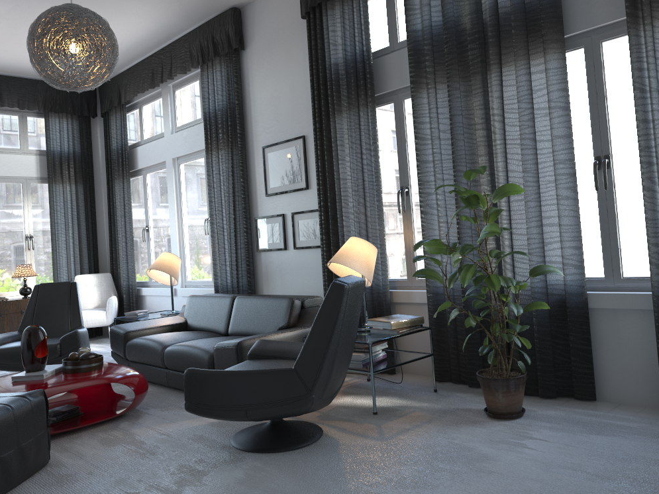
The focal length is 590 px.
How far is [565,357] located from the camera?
11.2 feet

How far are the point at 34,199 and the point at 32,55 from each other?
14.7 ft

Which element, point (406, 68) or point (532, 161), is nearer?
point (532, 161)

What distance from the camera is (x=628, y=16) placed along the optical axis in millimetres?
2981

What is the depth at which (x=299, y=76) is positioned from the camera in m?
5.02

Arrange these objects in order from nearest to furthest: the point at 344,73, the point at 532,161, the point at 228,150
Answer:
the point at 532,161
the point at 344,73
the point at 228,150

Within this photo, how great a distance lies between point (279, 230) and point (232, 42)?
187 centimetres

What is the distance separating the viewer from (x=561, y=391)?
11.3 feet

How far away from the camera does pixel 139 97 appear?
7152 millimetres

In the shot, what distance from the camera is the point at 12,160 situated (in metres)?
7.15

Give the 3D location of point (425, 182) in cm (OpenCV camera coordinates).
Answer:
(65, -44, 398)

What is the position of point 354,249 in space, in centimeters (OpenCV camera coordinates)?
(16, 1, 379)

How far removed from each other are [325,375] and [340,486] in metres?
0.52

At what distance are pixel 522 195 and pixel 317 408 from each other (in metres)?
1.74

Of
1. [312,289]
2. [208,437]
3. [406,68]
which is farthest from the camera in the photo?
[312,289]

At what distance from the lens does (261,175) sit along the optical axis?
547 cm

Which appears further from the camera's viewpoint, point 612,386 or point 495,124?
point 495,124

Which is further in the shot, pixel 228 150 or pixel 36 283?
pixel 36 283

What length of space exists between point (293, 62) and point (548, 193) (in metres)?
2.63

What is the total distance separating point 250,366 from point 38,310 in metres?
3.01

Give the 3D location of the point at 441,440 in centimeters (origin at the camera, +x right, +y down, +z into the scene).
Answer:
(54, 93, 287)

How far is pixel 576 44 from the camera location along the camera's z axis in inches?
131

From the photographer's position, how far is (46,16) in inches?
130
